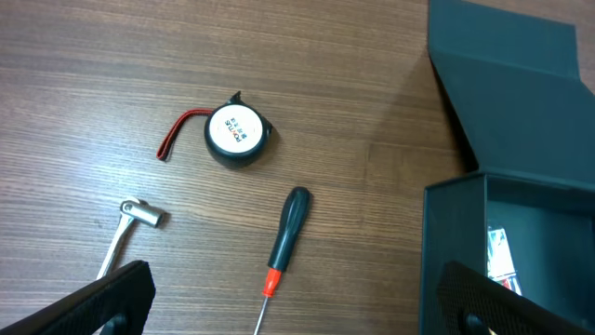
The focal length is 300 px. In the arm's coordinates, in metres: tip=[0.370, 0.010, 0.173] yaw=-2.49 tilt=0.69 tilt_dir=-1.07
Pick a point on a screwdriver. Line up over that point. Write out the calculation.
Screwdriver: at (296, 206)
Going straight down, the gripper lands at: (271, 251)
Gap right in the image ≈ 0.021 m
Gap up in the image ≈ 0.039 m
Image right, in the arm's axes = (cos(yaw), sin(yaw)) = (cos(-2.49), sin(-2.49)) = (-0.795, -0.606)
Image up, in the arm's axes = (-sin(yaw), cos(yaw)) = (0.606, -0.795)
Move = gap right × image right + gap up × image up = 0.021 × (-0.795, -0.606) + 0.039 × (0.606, -0.795) = (0.007, -0.044) m
Goal = tip + move = (0.370, 0.010) + (0.007, -0.044) = (0.377, -0.034) m
Length of the move = √(0.007² + (-0.044)²) = 0.045 m
Already lined up (within 0.02 m)? 0.045 ≥ 0.02, so no
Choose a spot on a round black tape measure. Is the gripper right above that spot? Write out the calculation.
Round black tape measure: at (238, 130)
Going straight down, the gripper lands at: (271, 251)
Gap right in the image ≈ -0.032 m
Gap up in the image ≈ 0.100 m
Image right, in the arm's axes = (cos(yaw), sin(yaw)) = (cos(-2.49), sin(-2.49)) = (-0.795, -0.606)
Image up, in the arm's axes = (-sin(yaw), cos(yaw)) = (0.606, -0.795)
Move = gap right × image right + gap up × image up = -0.032 × (-0.795, -0.606) + 0.100 × (0.606, -0.795) = (0.086, -0.060) m
Goal = tip + move = (0.370, 0.010) + (0.086, -0.060) = (0.456, -0.050) m
Length of the move = √(0.086² + (-0.060)²) = 0.105 m
Lined up (within 0.02 m)? 0.105 ≥ 0.02, so no
